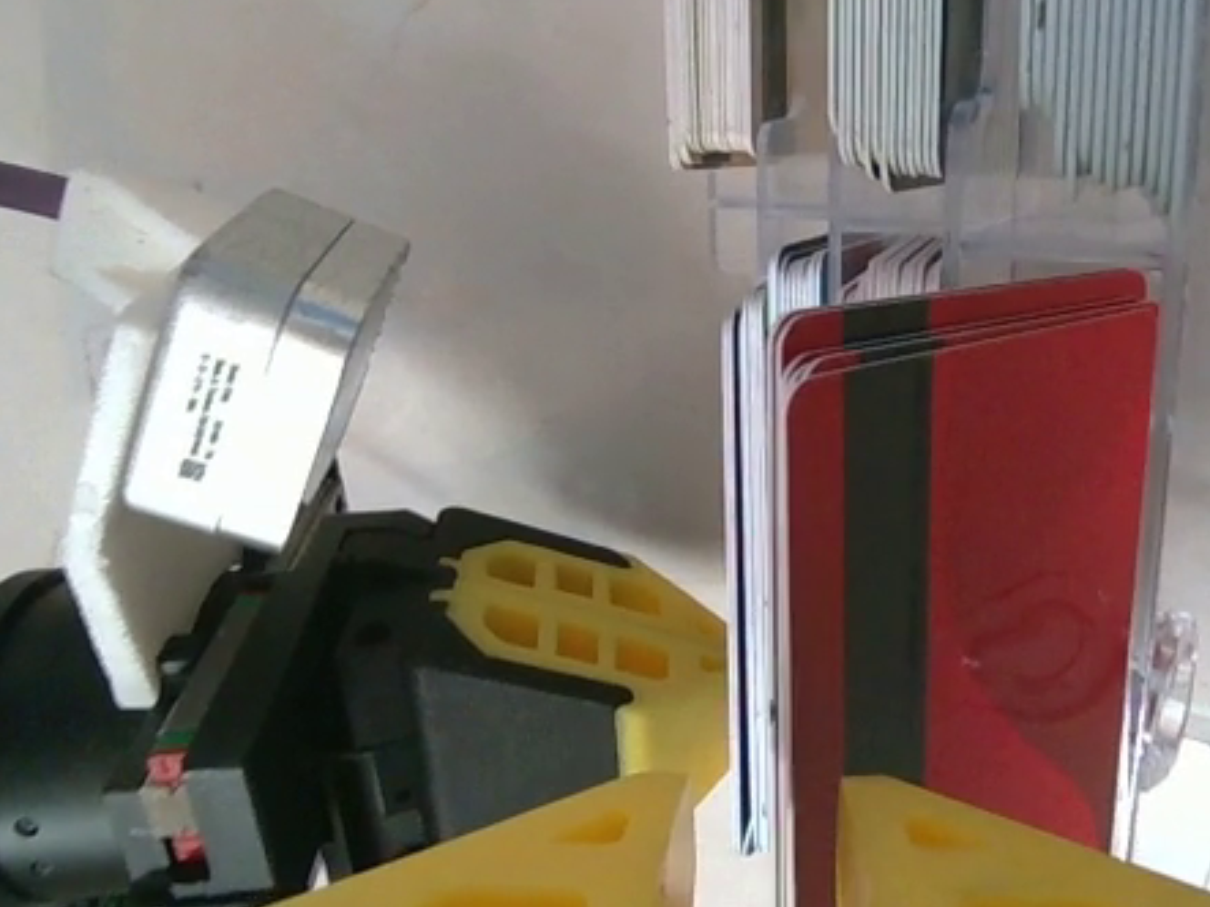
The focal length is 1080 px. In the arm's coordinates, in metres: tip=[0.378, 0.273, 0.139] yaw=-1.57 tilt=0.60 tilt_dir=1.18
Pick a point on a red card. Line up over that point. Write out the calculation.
Red card: pixel (1031, 550)
Spot straight below the gripper: (812, 778)
Offset right in the picture ≈ 0.013 m
Offset up in the picture ≈ 0.019 m
Picture right, in the arm's axes = (cos(yaw), sin(yaw)) = (cos(-1.57), sin(-1.57)) = (0.001, -1.000)
Picture up, in the arm's axes = (-sin(yaw), cos(yaw)) = (1.000, 0.001)
Move = offset right × picture right + offset up × picture up = 0.013 × (0.001, -1.000) + 0.019 × (1.000, 0.001) = (0.019, -0.013) m
Target = tip + move = (0.378, 0.273) + (0.019, -0.013) = (0.397, 0.260) m
Length of the move = √(0.019² + (-0.013)²) = 0.023 m
Already lined up (within 0.02 m)? 0.023 ≥ 0.02, so no
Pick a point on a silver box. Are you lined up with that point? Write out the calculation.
Silver box: pixel (198, 424)
Spot straight below the gripper: (812, 778)
Offset right in the picture ≈ -0.094 m
Offset up in the picture ≈ 0.022 m
Picture right, in the arm's axes = (cos(yaw), sin(yaw)) = (cos(-1.57), sin(-1.57)) = (0.001, -1.000)
Picture up, in the arm's axes = (-sin(yaw), cos(yaw)) = (1.000, 0.001)
Move = offset right × picture right + offset up × picture up = -0.094 × (0.001, -1.000) + 0.022 × (1.000, 0.001) = (0.022, 0.094) m
Target = tip + move = (0.378, 0.273) + (0.022, 0.094) = (0.400, 0.367) m
Length of the move = √(0.022² + 0.094²) = 0.097 m
Lined up (within 0.02 m)? 0.097 ≥ 0.02, so no
